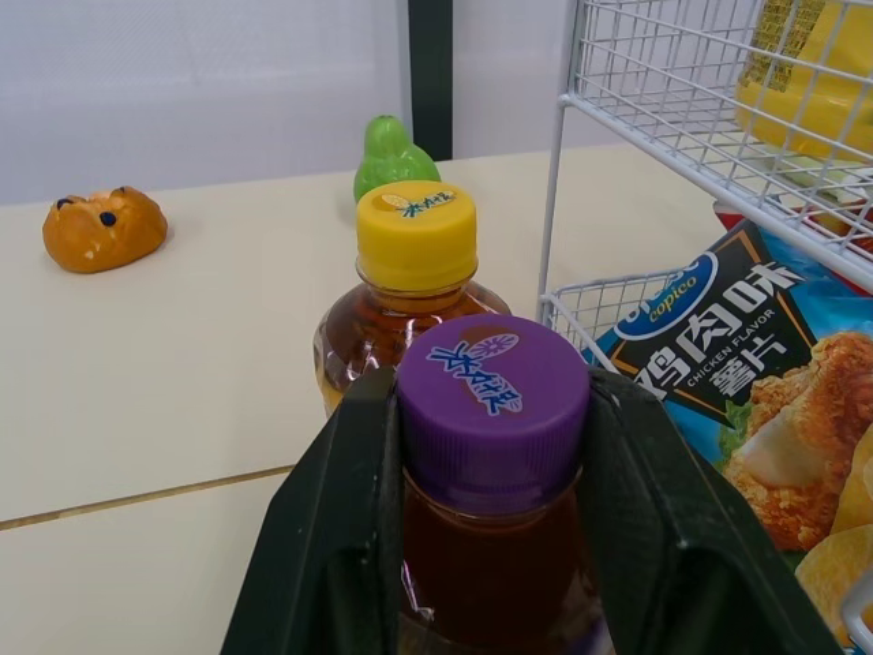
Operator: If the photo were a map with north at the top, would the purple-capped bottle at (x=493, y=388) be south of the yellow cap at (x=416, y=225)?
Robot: yes
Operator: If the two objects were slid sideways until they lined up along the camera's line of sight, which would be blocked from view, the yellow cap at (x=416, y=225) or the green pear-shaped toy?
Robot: the green pear-shaped toy
